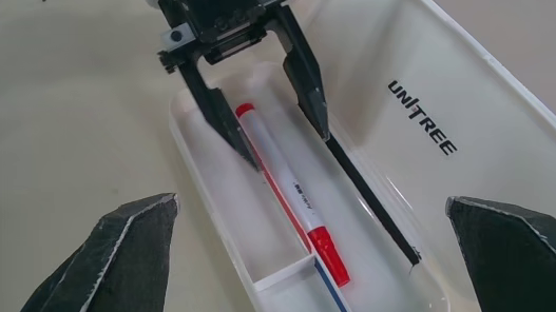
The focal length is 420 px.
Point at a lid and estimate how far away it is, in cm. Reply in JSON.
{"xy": [424, 104], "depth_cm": 21.4}
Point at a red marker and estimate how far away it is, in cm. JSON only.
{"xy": [281, 178], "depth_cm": 24.0}
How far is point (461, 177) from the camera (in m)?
0.20
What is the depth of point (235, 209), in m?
0.24
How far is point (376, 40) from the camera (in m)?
0.23
